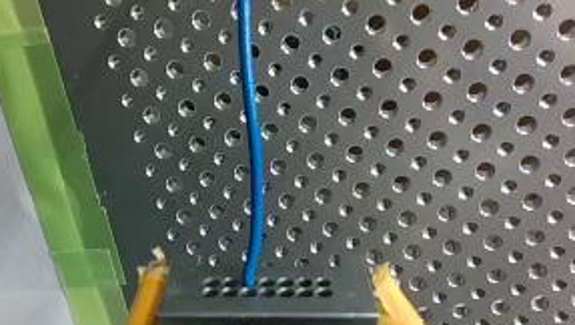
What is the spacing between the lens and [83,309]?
370 mm

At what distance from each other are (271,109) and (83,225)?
13.4 cm

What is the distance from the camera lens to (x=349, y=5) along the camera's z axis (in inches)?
11.26

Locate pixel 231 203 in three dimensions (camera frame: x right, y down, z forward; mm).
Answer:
(-31, 22, 328)

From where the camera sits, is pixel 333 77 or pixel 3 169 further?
pixel 3 169

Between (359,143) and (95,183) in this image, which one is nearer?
(359,143)

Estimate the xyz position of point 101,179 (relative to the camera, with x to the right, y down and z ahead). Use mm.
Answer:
(-105, 9, 334)

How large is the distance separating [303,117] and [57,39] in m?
0.131

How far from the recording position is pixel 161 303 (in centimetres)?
11.2

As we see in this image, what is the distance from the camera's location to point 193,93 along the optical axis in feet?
1.012

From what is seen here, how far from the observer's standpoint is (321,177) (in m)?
0.316

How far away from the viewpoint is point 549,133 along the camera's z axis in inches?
11.57

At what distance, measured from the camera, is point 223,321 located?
10.9cm

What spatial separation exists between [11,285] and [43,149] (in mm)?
105

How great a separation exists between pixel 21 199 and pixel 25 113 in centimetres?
5.5

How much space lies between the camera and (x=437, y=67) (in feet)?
0.949

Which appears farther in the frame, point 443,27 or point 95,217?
point 95,217
